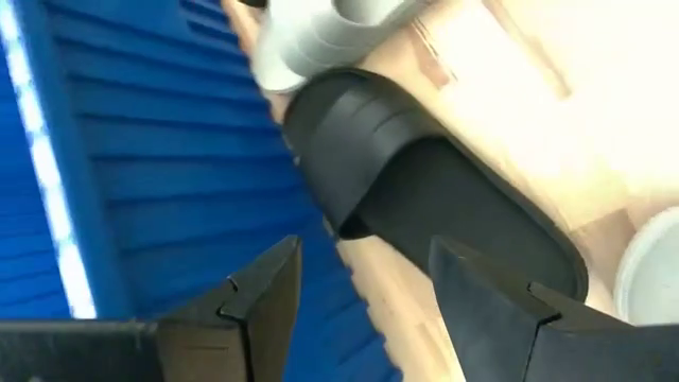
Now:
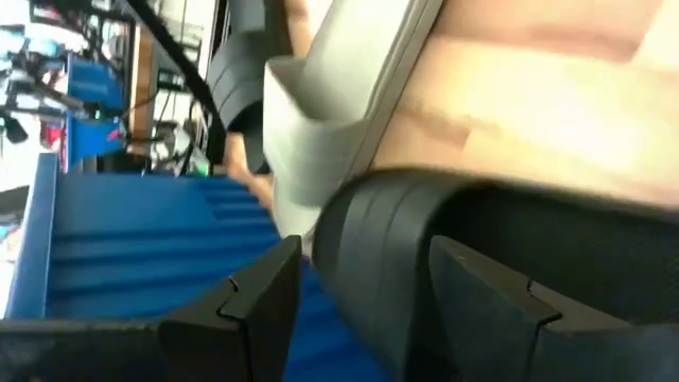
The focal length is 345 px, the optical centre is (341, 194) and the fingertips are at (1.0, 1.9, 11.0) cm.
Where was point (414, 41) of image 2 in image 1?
out of view
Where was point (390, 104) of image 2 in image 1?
[403, 20]
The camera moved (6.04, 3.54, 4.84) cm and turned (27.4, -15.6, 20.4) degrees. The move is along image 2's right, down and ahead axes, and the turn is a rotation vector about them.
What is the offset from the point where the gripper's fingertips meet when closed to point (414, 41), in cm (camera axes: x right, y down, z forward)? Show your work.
Match in image 1: out of view, so can't triangulate
Estimated depth ≈ 20.0 cm
Right of the camera = (x - centre x) · depth / focal length = (414 - 341) · 20.0 / 345 = 4.2 cm
Down from the camera = (y - centre y) · depth / focal length = (41 - 194) · 20.0 / 345 = -8.9 cm
Offset = (right, down, depth) - fingertips = (4.2, -8.9, 20.0) - (1.0, 1.9, 11.0) = (3.2, -10.8, 9.0) cm
Is that point where the fingertips would close? no
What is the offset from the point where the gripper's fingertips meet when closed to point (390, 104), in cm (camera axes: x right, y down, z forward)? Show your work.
Match in image 1: (403, 20)
Lens distortion: small
Without the rotation = (403, 20) rotated by (-27.4, 15.6, -20.4) degrees = (458, 165)
Parallax in x = 458 - 390 = 68 px
Pixels from centre = 458 - 341 = 117 px
Depth = (focal length · move right - pixels from centre · move ahead) / parallax = (345 · 6.04 - 117 · 4.84) / 68 = (2083.8 - 566.28) / 68 = 1517.52 / 68 = 22.3 cm
Right of the camera = (x - centre x) · depth / focal length = (390 - 341) · 22.3 / 345 = 3.2 cm
Down from the camera = (y - centre y) · depth / focal length = (104 - 194) · 22.3 / 345 = -5.8 cm
Offset = (right, down, depth) - fingertips = (3.2, -5.8, 22.3) - (1.0, 1.9, 11.0) = (2.2, -7.7, 11.3) cm
Is that point where the fingertips would close? no
